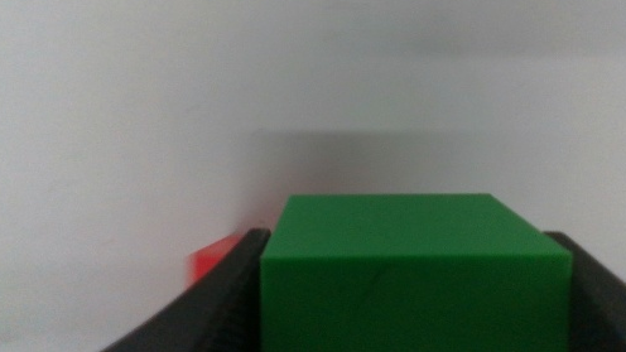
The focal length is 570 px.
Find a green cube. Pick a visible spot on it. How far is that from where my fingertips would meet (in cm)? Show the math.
Where the fingertips would meet: at (396, 284), depth ≈ 11.9 cm
Green cube: at (401, 274), depth ≈ 10.3 cm
Forward = object depth - fingertip depth = 10.3 - 11.9 = -1.6 cm
Right of the fingertips ≈ 0.0 cm
Down from the fingertips ≈ -0.6 cm
Straight-line distance = sqrt(forward^2 + right^2 + down^2) = sqrt((-1.6)^2 + 0.0^2 + (-0.6)^2) = 1.7 cm
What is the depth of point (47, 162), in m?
0.243
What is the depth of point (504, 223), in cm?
13.1
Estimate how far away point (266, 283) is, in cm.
10.0
